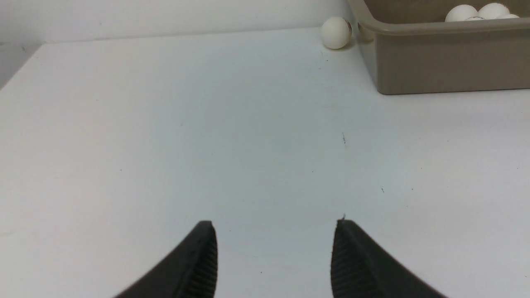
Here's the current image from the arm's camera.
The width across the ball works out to 4.0cm.
